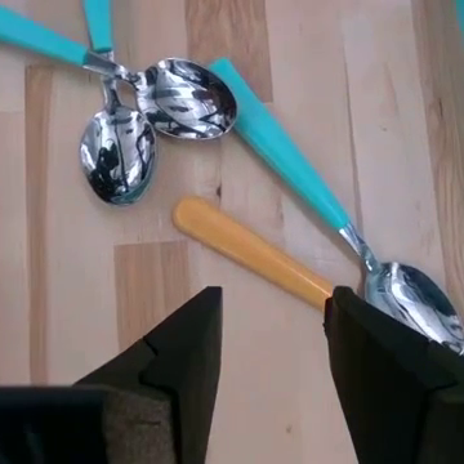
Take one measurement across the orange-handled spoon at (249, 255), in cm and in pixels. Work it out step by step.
Physical span ≈ 1.9 cm
Edges: (243, 267), (261, 236)
Span in pixels = √((261 - 243)² + (267 - 236)²) = 36 px
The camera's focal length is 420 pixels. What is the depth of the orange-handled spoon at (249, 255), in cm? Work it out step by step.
Distance = focal length · physical span / span in pixels = 420 · 1.9 / 36 = 22.2 cm
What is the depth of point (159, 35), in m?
0.231
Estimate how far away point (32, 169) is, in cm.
21.7
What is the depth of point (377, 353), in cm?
7.4
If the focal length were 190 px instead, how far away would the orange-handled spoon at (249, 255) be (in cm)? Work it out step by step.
Distance = focal length · physical span / span in pixels = 190 · 1.9 / 36 = 10.0 cm
